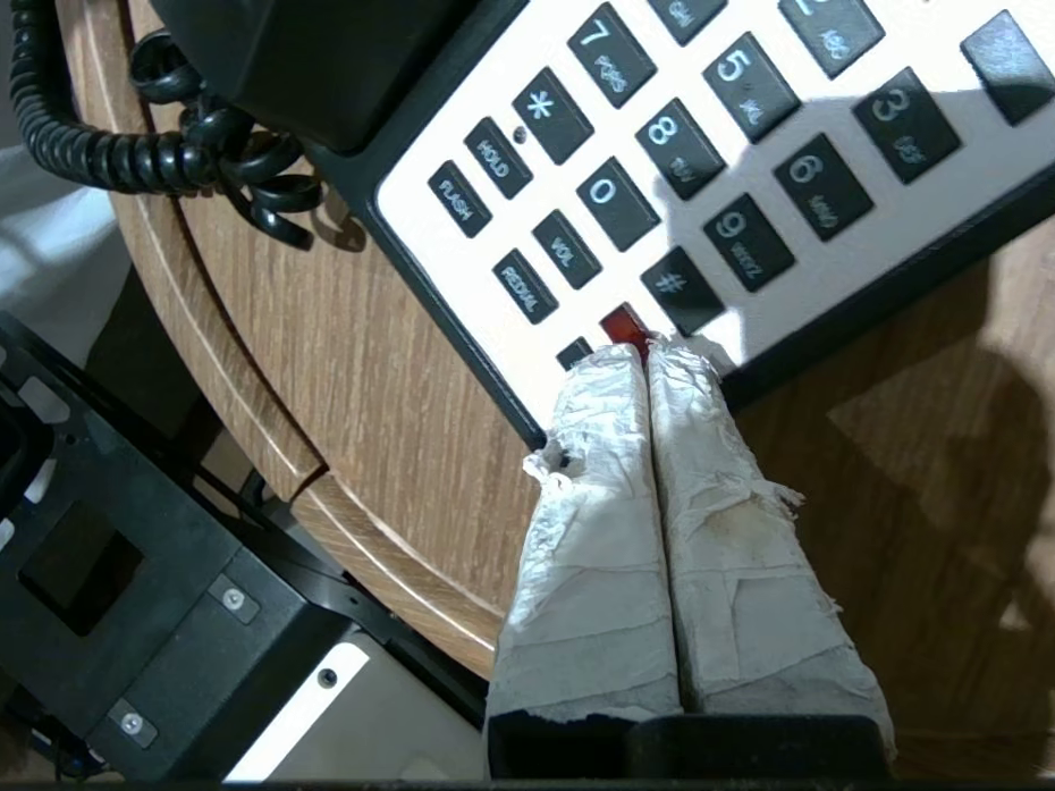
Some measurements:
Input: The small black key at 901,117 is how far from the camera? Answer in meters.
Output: 0.112
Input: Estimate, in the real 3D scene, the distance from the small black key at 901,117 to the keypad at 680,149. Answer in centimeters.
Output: 3.6
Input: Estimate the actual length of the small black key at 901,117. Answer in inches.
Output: 0.6
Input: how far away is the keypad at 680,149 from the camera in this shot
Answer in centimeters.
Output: 12.7
